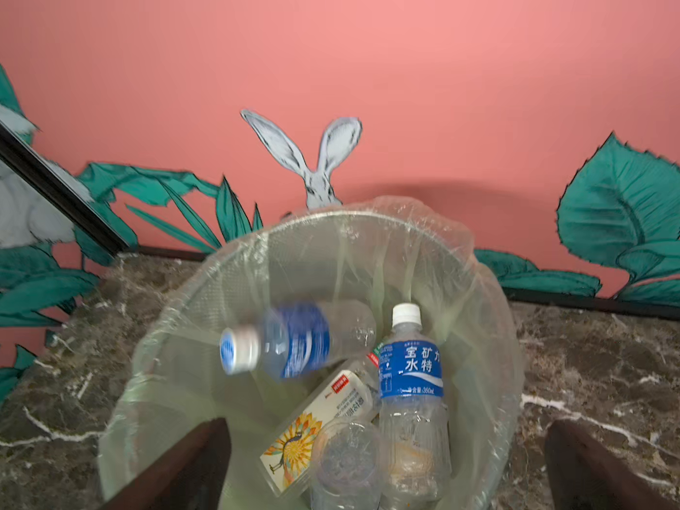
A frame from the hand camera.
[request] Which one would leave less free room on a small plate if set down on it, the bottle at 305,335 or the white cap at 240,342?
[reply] the bottle
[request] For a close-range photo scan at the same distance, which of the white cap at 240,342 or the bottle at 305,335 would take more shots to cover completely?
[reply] the bottle
